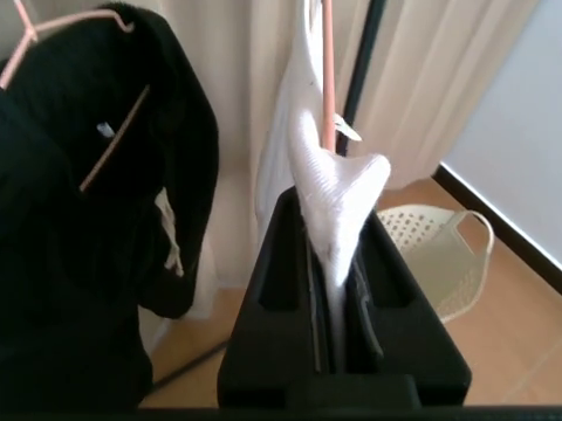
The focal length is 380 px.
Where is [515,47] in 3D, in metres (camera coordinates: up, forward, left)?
(0.474, 1.069, -0.681)

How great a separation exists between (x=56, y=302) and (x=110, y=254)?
5.4 centimetres

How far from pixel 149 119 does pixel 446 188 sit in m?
1.314

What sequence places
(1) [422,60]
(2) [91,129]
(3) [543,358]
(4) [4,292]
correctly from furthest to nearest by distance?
(3) [543,358]
(1) [422,60]
(2) [91,129]
(4) [4,292]

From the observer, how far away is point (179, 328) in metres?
1.215

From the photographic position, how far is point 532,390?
111.9 cm

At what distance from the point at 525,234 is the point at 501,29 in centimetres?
69.6

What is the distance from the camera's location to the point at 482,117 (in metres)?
1.239

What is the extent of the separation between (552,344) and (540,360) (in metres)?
0.085

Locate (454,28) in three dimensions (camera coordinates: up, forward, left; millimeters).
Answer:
(418, 851, -399)

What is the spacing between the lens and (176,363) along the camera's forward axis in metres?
1.145

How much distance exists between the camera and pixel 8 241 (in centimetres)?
26.7

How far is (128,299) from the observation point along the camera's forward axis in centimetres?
36.6

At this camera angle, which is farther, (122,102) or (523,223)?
(523,223)

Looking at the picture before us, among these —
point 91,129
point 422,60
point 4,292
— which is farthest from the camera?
point 422,60

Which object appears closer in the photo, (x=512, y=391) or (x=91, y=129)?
(x=91, y=129)

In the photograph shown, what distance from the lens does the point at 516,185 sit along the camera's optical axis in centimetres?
123.8

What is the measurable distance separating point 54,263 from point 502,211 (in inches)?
55.67

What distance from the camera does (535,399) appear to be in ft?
3.645

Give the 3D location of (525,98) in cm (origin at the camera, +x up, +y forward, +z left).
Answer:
(33.6, 110.6, -73.3)

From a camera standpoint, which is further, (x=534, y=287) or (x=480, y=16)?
(x=534, y=287)

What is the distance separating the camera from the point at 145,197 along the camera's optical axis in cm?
33.7

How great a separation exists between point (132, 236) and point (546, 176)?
125.7 centimetres
